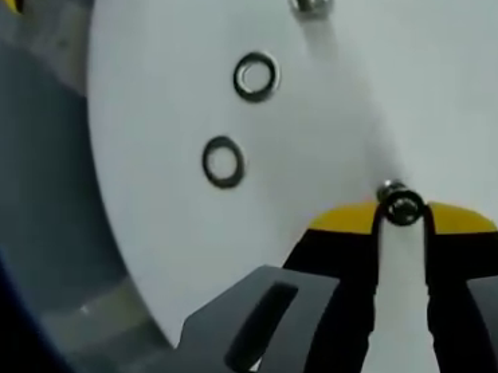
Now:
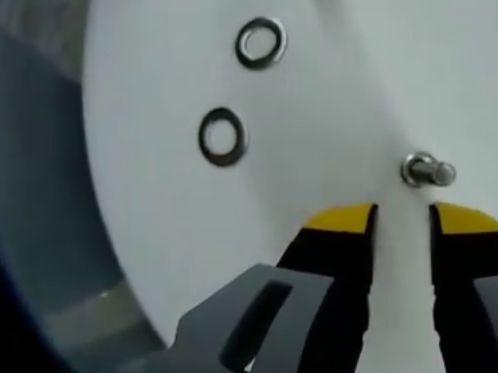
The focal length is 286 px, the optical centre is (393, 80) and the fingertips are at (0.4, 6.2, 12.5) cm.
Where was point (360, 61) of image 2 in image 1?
[349, 96]
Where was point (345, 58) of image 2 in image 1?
[335, 93]
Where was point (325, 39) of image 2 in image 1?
[317, 73]
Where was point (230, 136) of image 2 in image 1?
[231, 162]
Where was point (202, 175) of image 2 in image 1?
[205, 197]
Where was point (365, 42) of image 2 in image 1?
[354, 78]
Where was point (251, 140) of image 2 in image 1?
[250, 165]
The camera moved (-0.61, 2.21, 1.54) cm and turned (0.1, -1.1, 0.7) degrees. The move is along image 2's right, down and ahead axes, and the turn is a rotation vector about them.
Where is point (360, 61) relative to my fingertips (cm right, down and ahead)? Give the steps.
In image 1: (349, 96)
Lens distortion: small
Corrected for the turn = (349, 96) rotated by (-0.1, 1.1, -0.7) degrees = (355, 97)
Shift in y = 97 - 61 = 36 px
Pixels from centre = 97 - 80 = 17 px
Depth = (focal length * move down - pixels from centre * move ahead) / shift = (286 * 2.21 - 17 * 1.54) / 36 = (632.06 - 26.18) / 36 = 605.88 / 36 = 16.8 cm
Right of the camera = (x - centre x) * depth / focal length = (360 - 393) * 16.8 / 286 = -1.9 cm
Down from the camera = (y - centre y) * depth / focal length = (61 - 80) * 16.8 / 286 = -1.1 cm
From the fingertips = (right, down, depth) - fingertips = (-1.9, -1.1, 16.8) - (0.4, 6.2, 12.5) = (-2.3, -7.3, 4.3) cm
Is that point where the fingertips would close? no
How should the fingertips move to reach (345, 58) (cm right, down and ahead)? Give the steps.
In image 1: (335, 93)
Lens distortion: small
Corrected for the turn = (335, 93) rotated by (-0.1, 1.1, -0.7) degrees = (341, 94)
Shift in y = 94 - 58 = 36 px
Pixels from centre = 94 - 80 = 14 px
Depth = (focal length * move down - pixels from centre * move ahead) / shift = (286 * 2.21 - 14 * 1.54) / 36 = (632.06 - 21.56) / 36 = 610.5 / 36 = 17.0 cm
Right of the camera = (x - centre x) * depth / focal length = (345 - 393) * 17.0 / 286 = -2.9 cm
Down from the camera = (y - centre y) * depth / focal length = (58 - 80) * 17.0 / 286 = -1.3 cm
From the fingertips = (right, down, depth) - fingertips = (-2.9, -1.3, 17.0) - (0.4, 6.2, 12.5) = (-3.3, -7.5, 4.5) cm
Is that point where the fingertips would close? no
